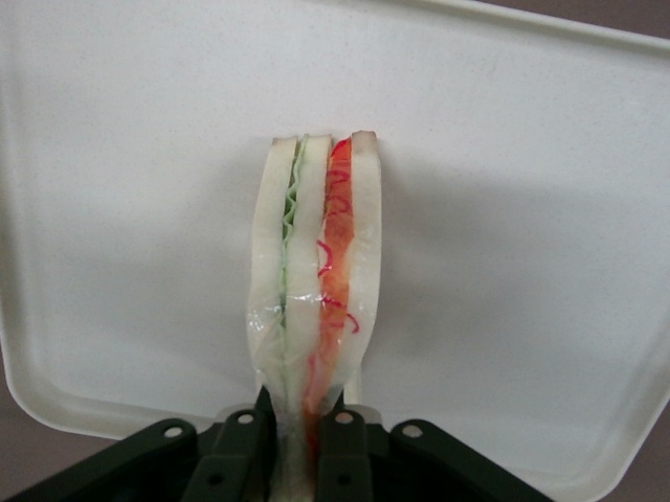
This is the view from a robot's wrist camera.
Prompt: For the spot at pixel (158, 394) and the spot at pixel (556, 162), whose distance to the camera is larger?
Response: spot at pixel (158, 394)

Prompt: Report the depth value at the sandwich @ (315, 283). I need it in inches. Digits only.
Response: 5.2

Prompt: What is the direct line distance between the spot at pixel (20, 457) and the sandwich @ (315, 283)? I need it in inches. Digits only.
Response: 11.4

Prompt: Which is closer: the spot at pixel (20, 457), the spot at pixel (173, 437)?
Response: spot at pixel (173, 437)

